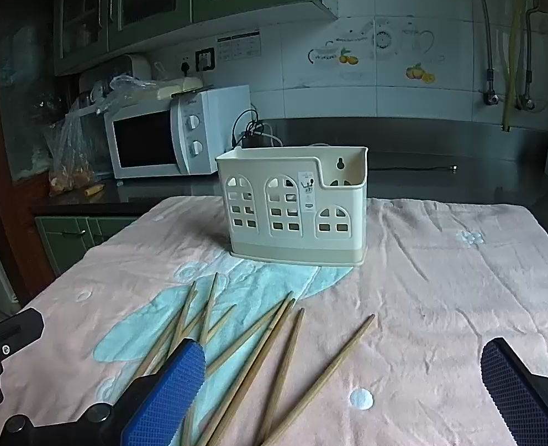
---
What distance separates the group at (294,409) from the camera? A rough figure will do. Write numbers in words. Twenty-four centimetres.
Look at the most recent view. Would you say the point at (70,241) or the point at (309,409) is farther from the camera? The point at (70,241).
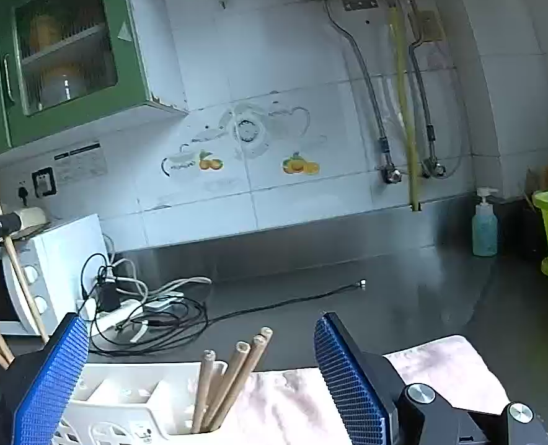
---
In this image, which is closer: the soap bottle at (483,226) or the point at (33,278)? The point at (33,278).
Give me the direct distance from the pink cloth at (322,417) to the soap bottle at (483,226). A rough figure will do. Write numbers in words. Sixty-seven centimetres.
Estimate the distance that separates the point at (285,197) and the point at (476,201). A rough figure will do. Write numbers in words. Fifty-three centimetres.
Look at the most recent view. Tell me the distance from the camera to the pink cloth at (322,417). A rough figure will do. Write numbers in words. Forty-one centimetres.
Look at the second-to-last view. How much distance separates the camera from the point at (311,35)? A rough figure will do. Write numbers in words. One hundred six centimetres.
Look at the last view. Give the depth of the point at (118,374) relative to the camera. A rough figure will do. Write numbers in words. Thirty-three centimetres.
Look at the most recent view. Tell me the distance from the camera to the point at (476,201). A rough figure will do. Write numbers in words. Ninety-one centimetres.
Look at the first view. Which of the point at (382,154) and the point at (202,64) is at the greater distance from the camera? The point at (202,64).
